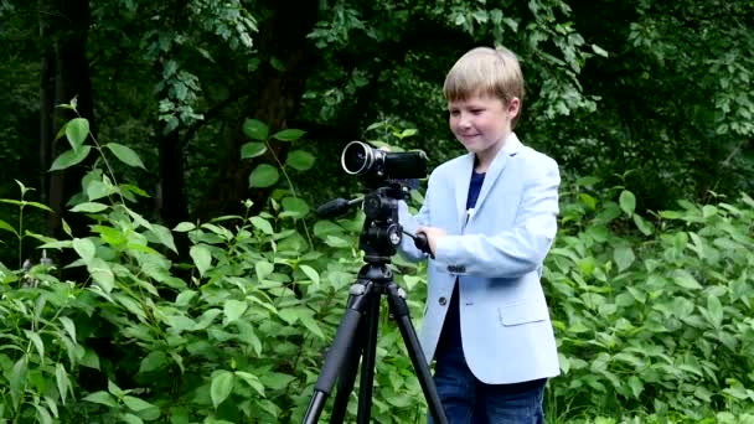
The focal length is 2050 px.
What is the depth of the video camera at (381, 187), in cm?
500.8
